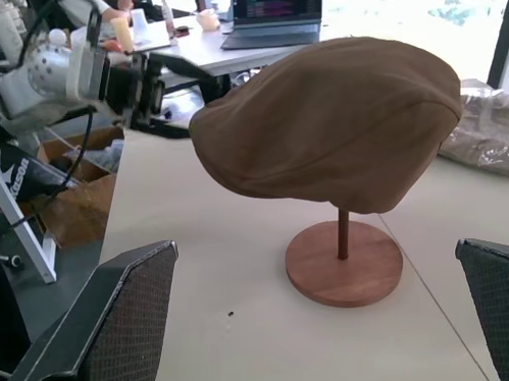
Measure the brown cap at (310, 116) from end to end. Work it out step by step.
Actual size ≈ 21.8 cm
Endpoints: (213, 102), (446, 137)
Apparent size = √((446 - 213)² + (137 - 102)²) = 236 px
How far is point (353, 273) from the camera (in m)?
0.461
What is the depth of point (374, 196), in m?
0.342
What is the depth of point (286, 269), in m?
0.481
